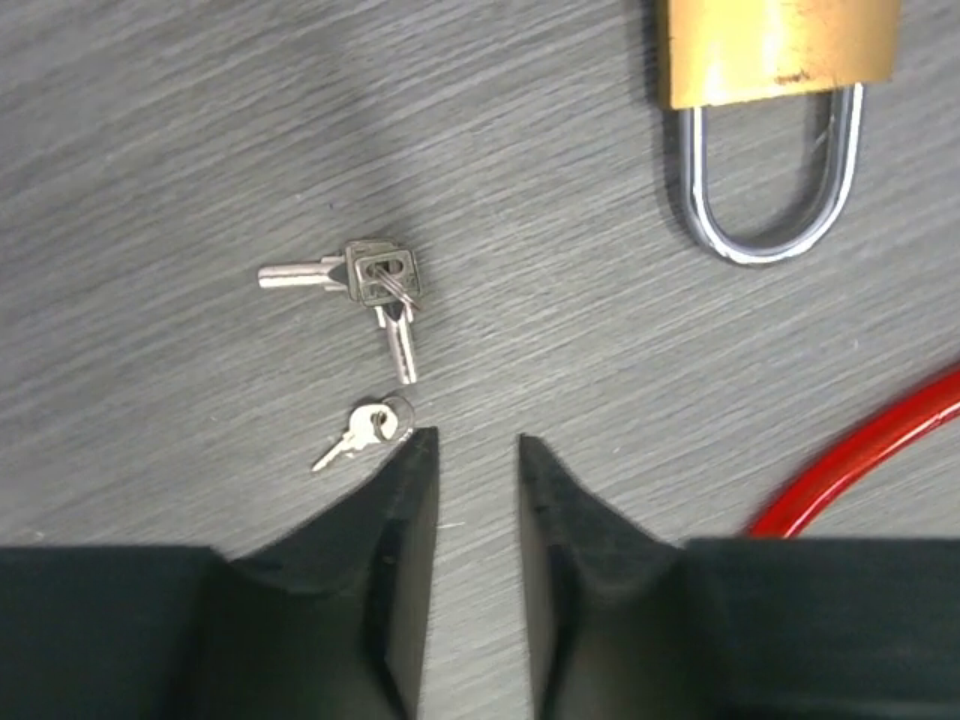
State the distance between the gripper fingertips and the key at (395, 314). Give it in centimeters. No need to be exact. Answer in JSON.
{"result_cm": 6}
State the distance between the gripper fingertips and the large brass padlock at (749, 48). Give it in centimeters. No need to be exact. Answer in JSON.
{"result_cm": 13}
